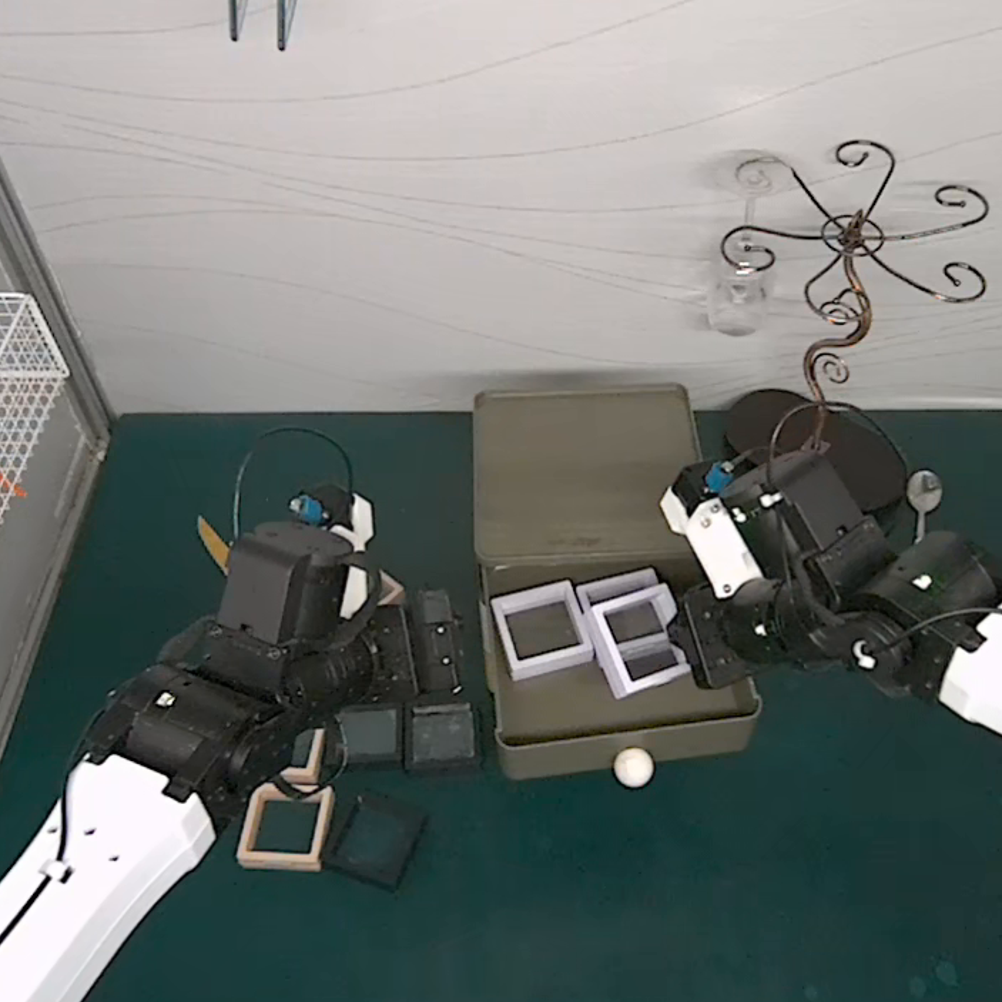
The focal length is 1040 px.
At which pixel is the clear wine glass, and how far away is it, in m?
(750, 178), 0.974 m
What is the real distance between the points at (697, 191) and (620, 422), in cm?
26.2
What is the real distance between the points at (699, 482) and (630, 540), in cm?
16.3
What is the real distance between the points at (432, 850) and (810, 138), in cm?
75.1
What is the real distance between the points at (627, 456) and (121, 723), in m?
0.502
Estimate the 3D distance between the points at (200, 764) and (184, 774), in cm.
0.8
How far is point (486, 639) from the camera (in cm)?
83.8
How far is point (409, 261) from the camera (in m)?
1.095
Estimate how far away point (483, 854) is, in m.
0.898
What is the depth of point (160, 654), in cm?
57.2
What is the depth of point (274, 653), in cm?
56.2
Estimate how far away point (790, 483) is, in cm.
58.6
